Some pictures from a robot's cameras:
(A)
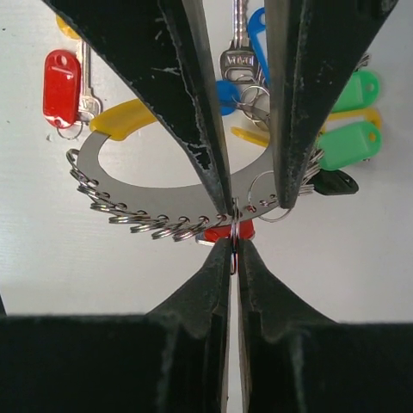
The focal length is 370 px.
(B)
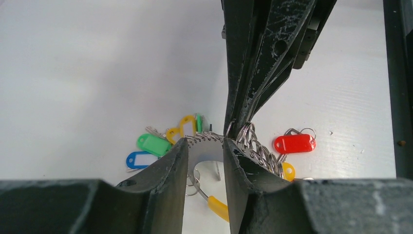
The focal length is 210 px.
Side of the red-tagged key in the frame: right.
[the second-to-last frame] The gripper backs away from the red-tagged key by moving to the right.
